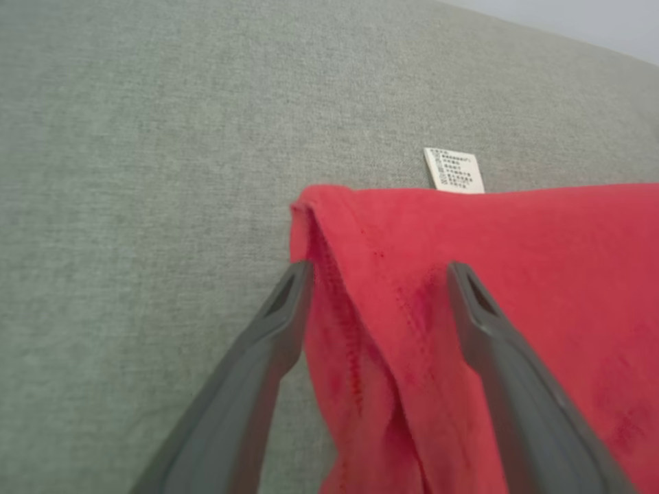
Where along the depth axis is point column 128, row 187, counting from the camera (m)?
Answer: 0.118
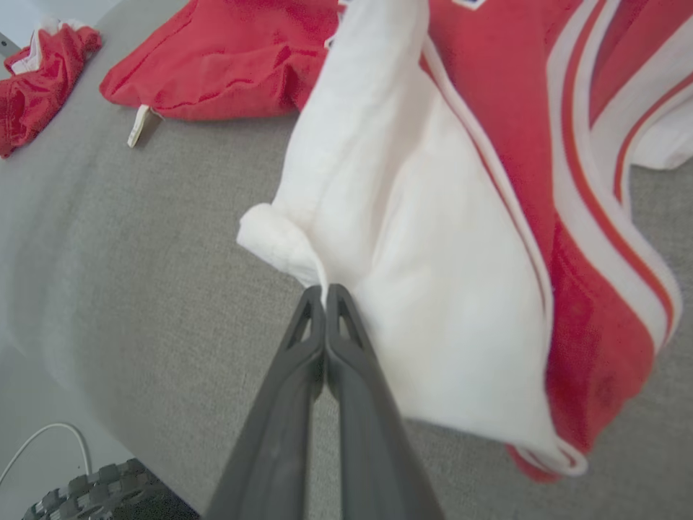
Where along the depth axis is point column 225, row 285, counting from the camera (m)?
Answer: 0.194
